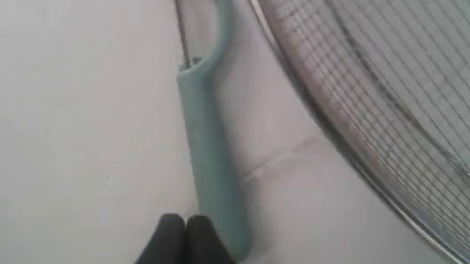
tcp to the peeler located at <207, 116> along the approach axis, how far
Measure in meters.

about 0.105 m

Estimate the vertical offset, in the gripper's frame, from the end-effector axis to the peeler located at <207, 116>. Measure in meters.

up by 0.003 m

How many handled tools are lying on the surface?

There is one handled tool.

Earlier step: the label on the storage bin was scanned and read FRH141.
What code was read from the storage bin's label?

The code read from the label was FRH141.

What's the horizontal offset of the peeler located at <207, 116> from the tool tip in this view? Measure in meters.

right by 0.014 m

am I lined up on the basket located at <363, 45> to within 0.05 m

no

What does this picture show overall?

A muted green handled tool lies on a pale surface beside a metal mesh object, with the dark tips of a gripper at the bottom edge.

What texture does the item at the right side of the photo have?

It has a fine crisscross wire mesh texture.

